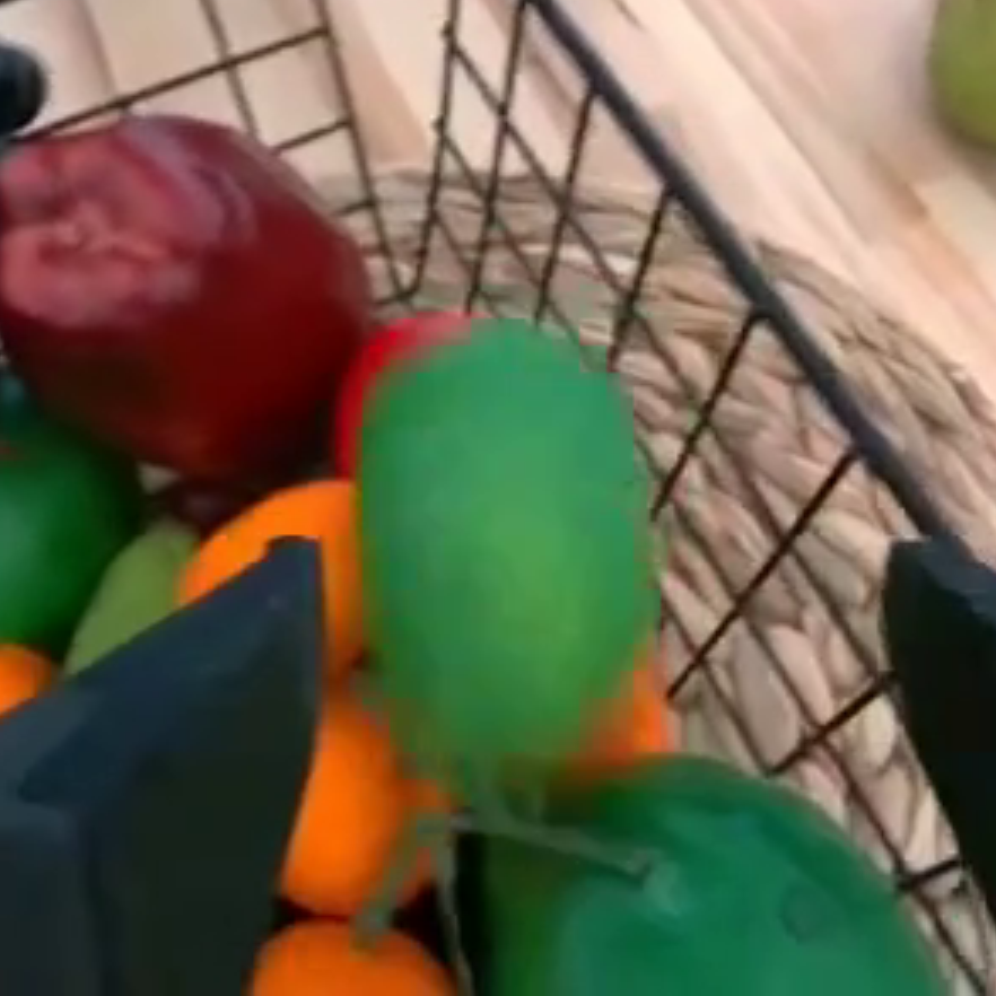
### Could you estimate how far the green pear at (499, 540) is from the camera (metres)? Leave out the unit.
0.150

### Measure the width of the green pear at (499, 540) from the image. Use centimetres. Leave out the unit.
4.1

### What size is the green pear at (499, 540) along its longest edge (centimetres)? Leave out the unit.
7.0

